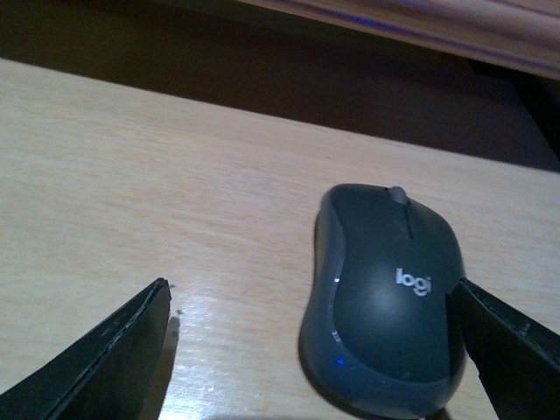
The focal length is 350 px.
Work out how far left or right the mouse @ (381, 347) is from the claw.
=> Right by 0.02 m.
